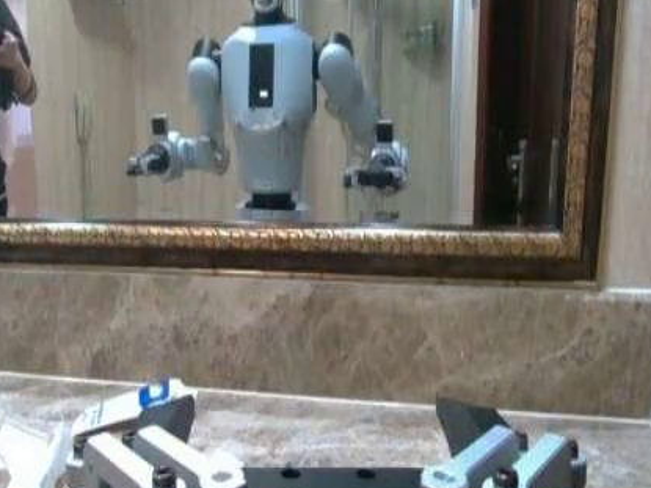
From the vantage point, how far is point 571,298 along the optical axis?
0.65 meters

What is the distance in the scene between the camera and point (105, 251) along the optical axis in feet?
2.29

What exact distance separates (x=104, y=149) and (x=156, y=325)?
93.21 inches

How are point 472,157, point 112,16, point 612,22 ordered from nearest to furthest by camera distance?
point 612,22 → point 472,157 → point 112,16

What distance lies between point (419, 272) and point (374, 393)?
136mm

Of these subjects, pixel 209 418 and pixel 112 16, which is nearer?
pixel 209 418

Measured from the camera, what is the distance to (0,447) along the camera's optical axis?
1.682 feet

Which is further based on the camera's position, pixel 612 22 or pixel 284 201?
pixel 284 201

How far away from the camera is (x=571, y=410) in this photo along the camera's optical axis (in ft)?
2.17

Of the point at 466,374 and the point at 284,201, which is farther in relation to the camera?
the point at 284,201

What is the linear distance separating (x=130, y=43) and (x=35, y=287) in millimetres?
2596

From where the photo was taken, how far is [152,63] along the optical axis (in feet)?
9.88

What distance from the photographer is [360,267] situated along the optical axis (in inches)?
26.27

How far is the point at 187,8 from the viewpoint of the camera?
300.0 cm

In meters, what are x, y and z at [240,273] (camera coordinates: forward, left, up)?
(0.688, 0.116, -0.031)

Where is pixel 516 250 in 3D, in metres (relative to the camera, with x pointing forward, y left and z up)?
(0.635, -0.231, -0.006)

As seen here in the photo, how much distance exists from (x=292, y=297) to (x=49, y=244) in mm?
356

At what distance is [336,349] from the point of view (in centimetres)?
68.4

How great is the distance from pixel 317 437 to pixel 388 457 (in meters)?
0.09

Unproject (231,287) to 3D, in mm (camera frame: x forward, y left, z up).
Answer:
(691, 130, -45)

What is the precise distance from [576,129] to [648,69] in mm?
94

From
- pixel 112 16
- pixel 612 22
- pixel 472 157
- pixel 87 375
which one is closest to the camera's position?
pixel 612 22

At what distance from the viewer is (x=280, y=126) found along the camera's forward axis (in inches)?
58.90
